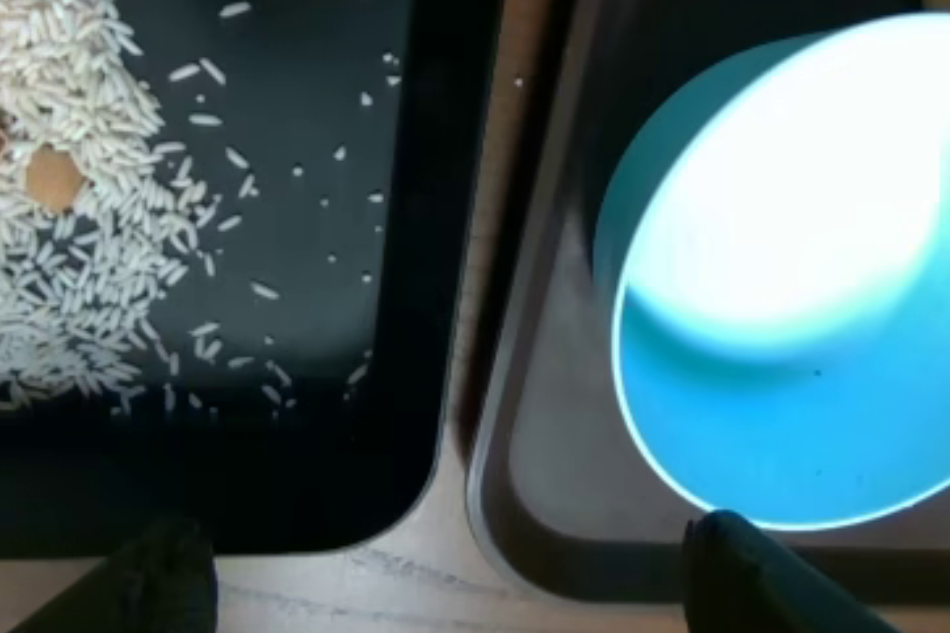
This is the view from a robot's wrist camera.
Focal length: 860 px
Query: quick check: the black tray at column 305, row 492 left or right of the tool tip
Result: Left.
Query: By how much should the gripper move forward to bring its tips level with the brown serving tray at column 555, row 489?
Result: 12.1 cm.
Query: Tell me how much farther the gripper must advance to line up with the black tray at column 305, row 492.
Result: 8.6 cm.
